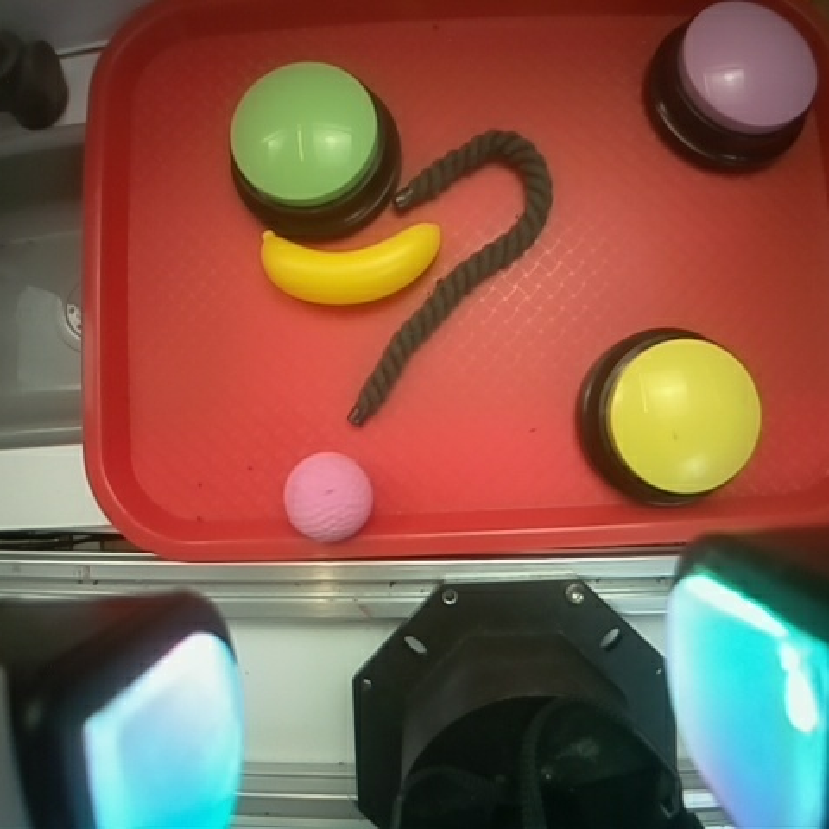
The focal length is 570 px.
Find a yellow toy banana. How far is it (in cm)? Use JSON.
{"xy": [351, 268], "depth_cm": 28.8}
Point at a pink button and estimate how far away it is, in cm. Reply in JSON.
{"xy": [741, 76], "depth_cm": 27.7}
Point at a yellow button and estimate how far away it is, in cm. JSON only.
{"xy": [677, 415], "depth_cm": 26.2}
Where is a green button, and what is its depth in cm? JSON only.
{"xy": [308, 144], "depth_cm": 27.1}
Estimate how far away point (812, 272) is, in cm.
30.4
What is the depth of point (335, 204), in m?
0.282
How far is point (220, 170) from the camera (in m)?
0.307
